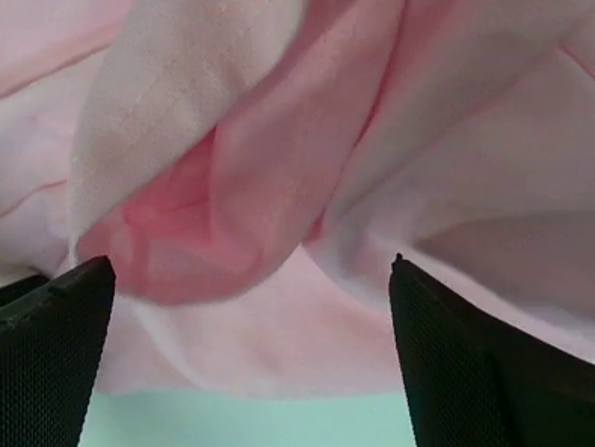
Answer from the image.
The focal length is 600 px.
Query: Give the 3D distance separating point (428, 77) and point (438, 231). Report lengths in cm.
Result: approximately 4.2 centimeters
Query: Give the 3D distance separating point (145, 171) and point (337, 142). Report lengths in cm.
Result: approximately 5.0 centimeters
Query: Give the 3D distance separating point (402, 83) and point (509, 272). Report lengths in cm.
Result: approximately 5.5 centimeters
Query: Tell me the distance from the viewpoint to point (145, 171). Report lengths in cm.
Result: approximately 15.1 centimeters
